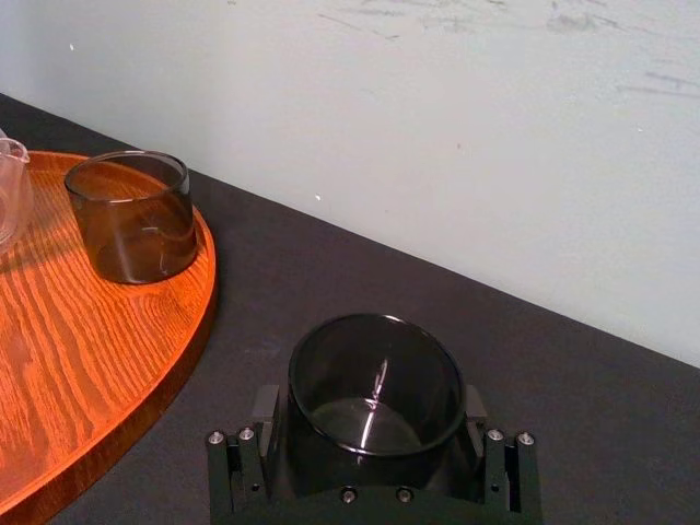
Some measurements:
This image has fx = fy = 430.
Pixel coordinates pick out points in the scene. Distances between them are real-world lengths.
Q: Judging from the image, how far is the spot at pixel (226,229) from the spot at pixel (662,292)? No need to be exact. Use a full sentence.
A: Going straight from the spot at pixel (226,229) to the spot at pixel (662,292) covers 30 cm.
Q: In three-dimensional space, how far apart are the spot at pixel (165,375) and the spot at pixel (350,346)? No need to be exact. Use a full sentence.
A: The estimated distance from the spot at pixel (350,346) to the spot at pixel (165,375) is 9 cm.
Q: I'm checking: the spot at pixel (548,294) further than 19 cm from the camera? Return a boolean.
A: true
